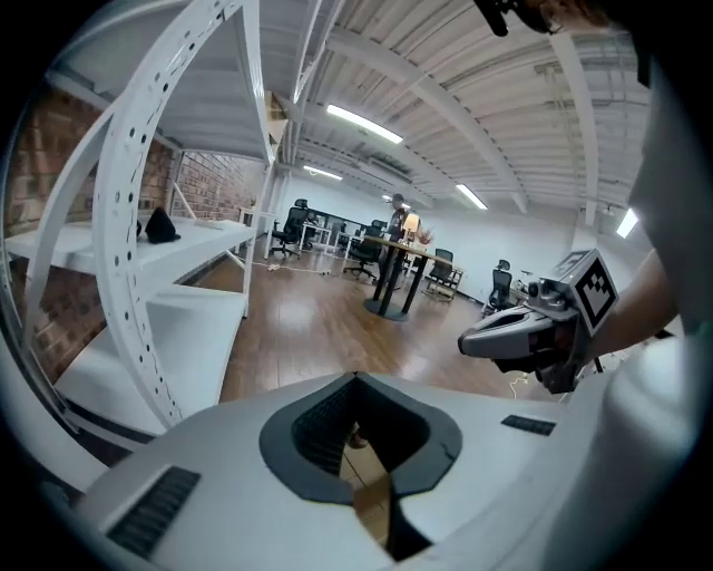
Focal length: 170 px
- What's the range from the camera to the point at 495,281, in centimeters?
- 264 centimeters
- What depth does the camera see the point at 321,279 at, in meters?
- 2.37 meters
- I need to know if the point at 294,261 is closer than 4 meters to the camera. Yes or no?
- yes
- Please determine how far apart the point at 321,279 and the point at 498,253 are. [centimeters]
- 427 centimeters
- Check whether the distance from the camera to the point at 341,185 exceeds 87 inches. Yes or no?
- yes
